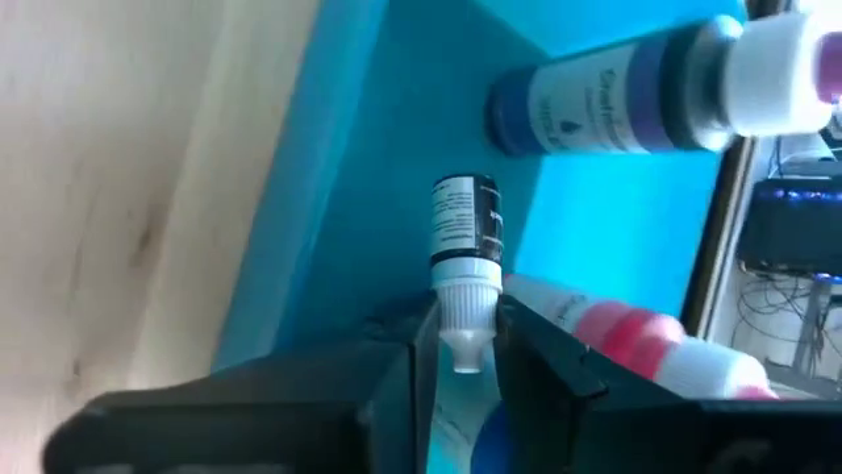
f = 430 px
With the gripper as reference, the white cap seen at 705,370 sits to the right.
In this image, the depth of the white cap seen at 705,370 is roughly 0.10 m.
